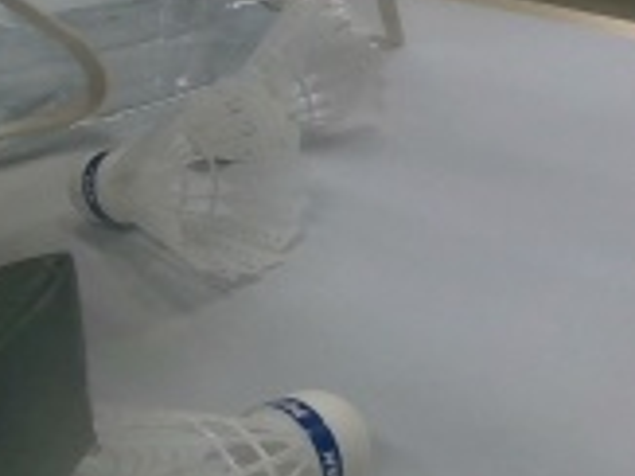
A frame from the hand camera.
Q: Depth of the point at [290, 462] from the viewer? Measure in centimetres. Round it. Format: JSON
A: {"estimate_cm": 17}
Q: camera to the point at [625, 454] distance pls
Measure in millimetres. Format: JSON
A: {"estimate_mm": 193}
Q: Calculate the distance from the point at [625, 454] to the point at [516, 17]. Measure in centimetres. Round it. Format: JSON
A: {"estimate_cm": 37}
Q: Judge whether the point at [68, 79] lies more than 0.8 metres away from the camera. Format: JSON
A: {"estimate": false}
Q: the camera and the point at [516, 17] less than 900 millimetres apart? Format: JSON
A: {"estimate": true}
